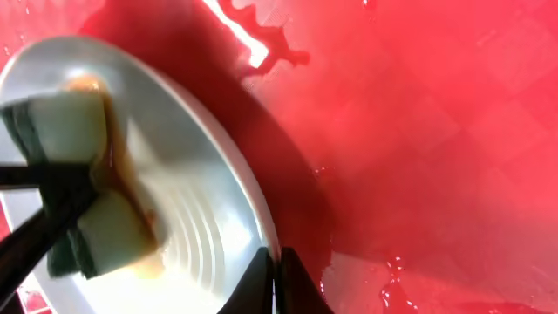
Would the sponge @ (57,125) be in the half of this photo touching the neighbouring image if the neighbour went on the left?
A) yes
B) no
A
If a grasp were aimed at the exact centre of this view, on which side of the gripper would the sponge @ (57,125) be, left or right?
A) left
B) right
A
